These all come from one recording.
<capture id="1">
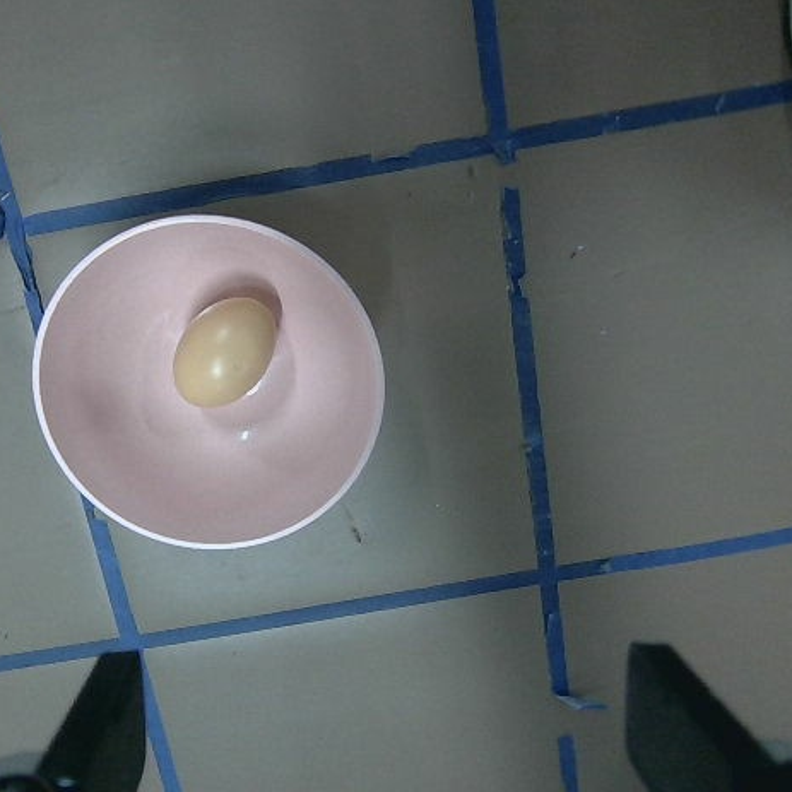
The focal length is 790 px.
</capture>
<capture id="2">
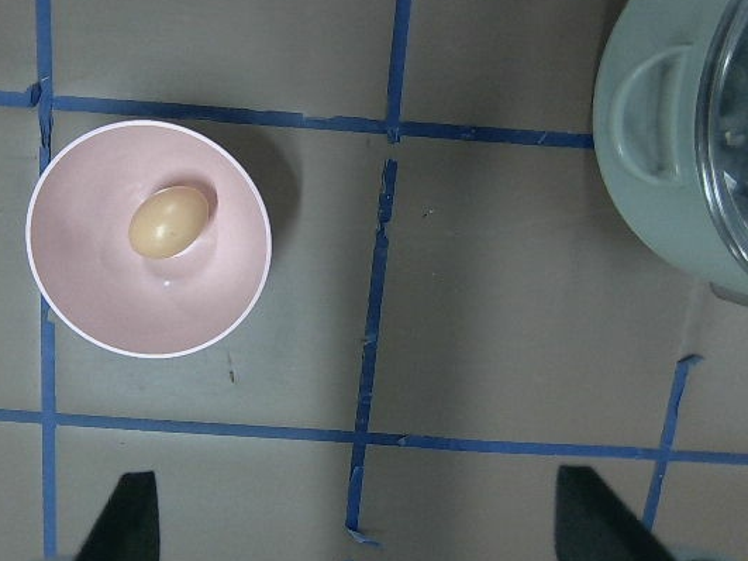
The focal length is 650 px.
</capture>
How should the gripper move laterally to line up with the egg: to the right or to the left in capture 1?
left
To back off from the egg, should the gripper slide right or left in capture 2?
right
